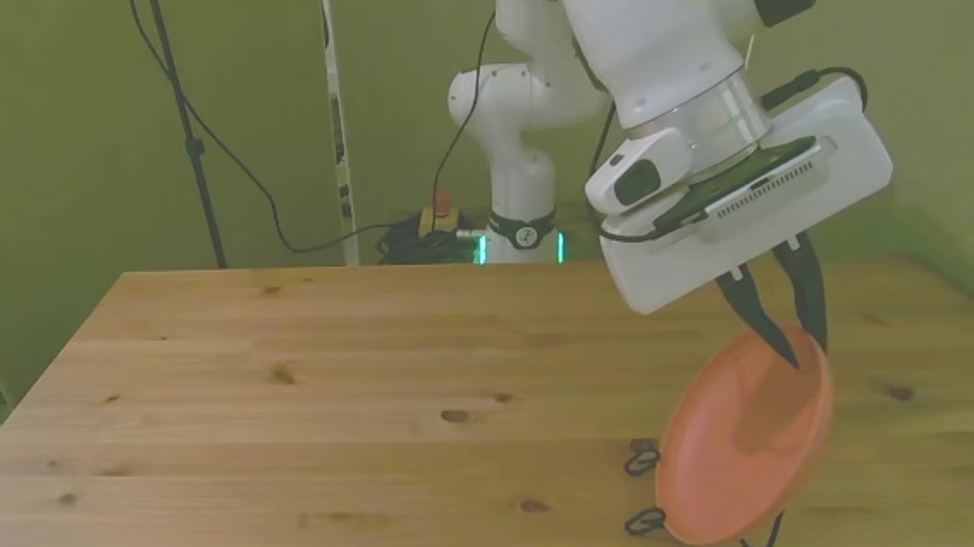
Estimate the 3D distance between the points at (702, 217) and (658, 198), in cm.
4.1
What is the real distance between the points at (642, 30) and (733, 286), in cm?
19.4
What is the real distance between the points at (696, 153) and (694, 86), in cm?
4.2
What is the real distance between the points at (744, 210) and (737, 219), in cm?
0.7
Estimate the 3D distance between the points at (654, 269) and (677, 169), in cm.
7.4
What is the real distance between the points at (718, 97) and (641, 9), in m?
0.073
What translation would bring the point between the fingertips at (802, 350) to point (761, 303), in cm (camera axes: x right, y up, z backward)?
-4.1, 3.5, 1.9
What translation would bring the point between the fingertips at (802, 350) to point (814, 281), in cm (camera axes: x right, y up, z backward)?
-0.6, 5.1, 2.6
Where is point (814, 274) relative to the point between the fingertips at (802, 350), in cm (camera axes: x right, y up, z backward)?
-0.7, 5.6, 2.7
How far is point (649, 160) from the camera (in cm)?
44.1
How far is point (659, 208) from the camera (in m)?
0.456
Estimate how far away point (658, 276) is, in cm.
47.8
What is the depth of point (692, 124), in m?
0.426
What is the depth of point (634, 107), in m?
0.443
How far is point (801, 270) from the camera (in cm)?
47.9
